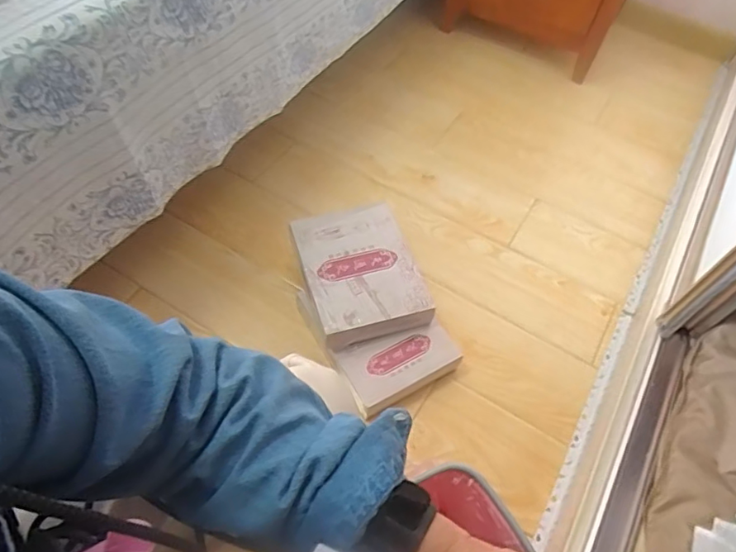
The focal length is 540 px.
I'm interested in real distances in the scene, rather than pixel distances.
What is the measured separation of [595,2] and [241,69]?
3.308 feet

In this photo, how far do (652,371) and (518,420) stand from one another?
0.24 meters

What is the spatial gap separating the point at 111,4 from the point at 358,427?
0.64 m

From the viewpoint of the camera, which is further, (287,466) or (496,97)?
(496,97)

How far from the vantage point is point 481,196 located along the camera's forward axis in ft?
4.25

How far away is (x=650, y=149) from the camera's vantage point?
1.45m

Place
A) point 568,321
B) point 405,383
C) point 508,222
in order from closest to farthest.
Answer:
point 405,383
point 568,321
point 508,222

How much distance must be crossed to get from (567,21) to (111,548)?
165.0 centimetres

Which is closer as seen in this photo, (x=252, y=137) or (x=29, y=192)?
(x=29, y=192)

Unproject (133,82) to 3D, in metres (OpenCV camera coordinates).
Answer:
(-0.331, -0.273, 0.759)

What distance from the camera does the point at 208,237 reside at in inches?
45.58

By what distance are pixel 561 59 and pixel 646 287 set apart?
77.9cm

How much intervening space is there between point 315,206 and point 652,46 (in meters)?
1.26

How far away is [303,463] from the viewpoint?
35.0cm

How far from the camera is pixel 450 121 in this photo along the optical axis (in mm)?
1437

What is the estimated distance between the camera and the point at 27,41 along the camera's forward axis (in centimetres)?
62.7

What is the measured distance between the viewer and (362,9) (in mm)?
1285

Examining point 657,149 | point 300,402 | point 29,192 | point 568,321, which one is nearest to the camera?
point 300,402

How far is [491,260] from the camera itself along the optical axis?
1.20 meters

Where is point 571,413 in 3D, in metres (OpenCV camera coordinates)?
(0.370, 0.251, 0.998)

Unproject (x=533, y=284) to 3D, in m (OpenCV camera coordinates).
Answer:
(0.351, 0.019, 1.163)

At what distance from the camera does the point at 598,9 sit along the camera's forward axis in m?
1.45

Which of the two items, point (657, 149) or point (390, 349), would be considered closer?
point (390, 349)
